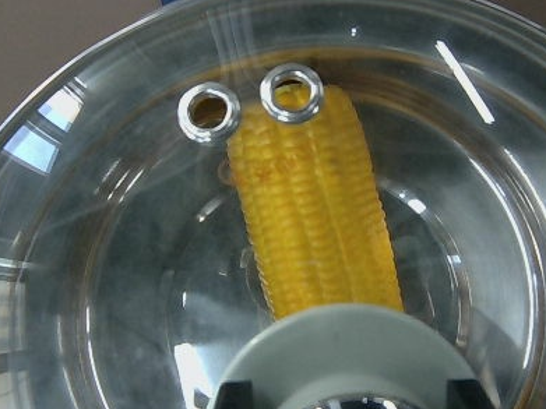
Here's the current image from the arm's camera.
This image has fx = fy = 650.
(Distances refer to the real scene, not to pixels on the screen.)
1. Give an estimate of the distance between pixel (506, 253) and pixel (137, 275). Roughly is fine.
approximately 15 cm
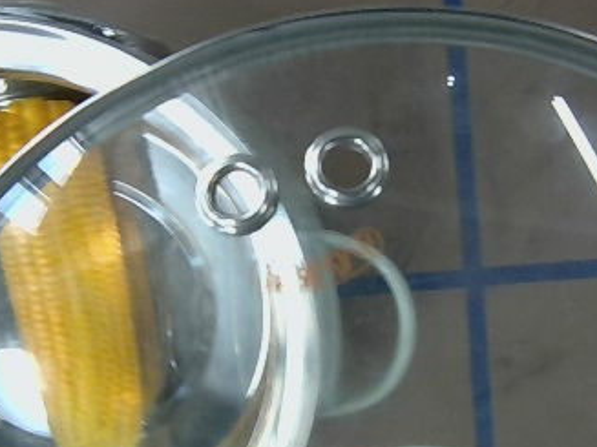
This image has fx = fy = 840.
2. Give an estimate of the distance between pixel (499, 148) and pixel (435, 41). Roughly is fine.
approximately 20 cm
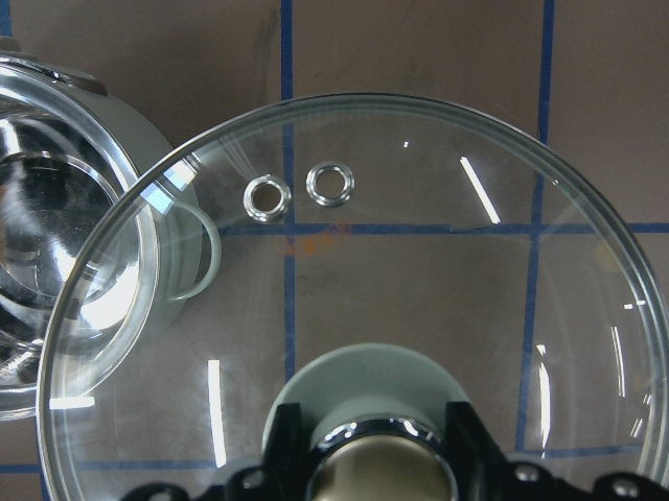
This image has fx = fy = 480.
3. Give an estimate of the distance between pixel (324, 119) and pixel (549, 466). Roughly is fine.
approximately 21 cm
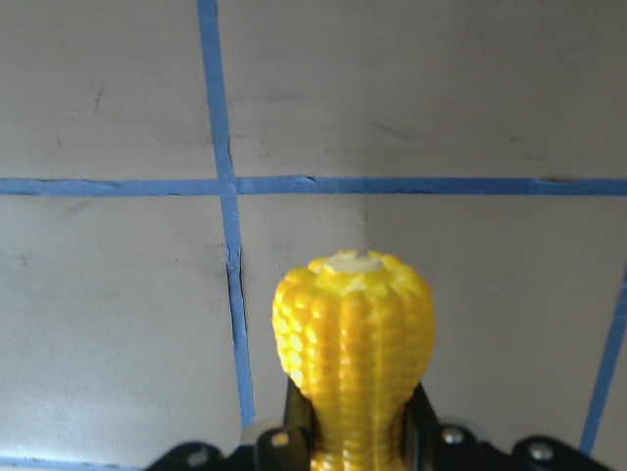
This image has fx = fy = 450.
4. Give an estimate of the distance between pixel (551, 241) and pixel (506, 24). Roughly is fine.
approximately 12 cm
